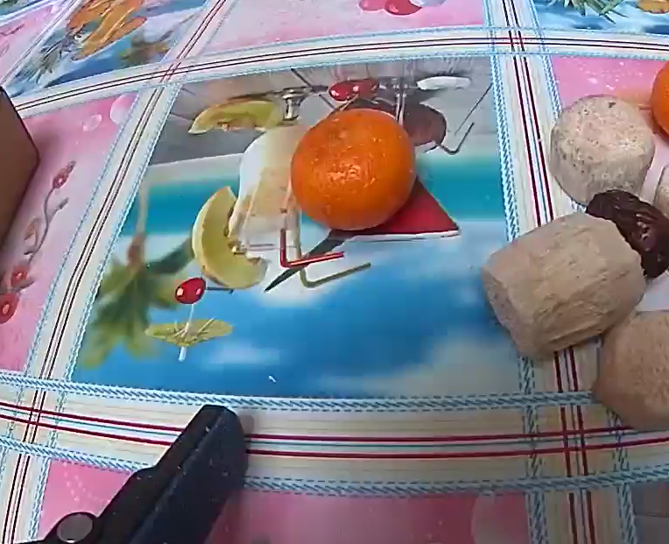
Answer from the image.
Let me know whether the red date is farther from the camera than 20 cm. (Y/N)

N

